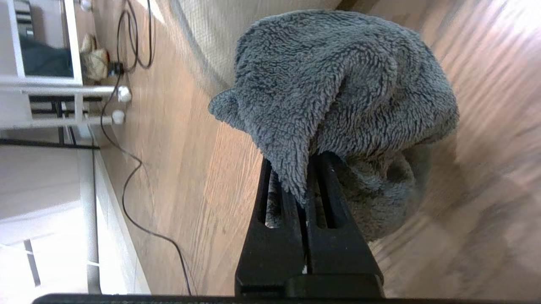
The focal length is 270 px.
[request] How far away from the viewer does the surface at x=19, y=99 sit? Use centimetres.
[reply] 86.9 centimetres
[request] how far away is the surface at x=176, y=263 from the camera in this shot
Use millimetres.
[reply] 793 millimetres
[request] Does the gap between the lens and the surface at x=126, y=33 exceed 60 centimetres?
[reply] yes
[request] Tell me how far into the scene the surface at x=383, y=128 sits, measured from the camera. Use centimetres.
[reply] 13.6 centimetres
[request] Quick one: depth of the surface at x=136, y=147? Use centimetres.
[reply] 103.6 centimetres
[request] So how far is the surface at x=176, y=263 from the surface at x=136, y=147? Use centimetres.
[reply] 48.2 centimetres
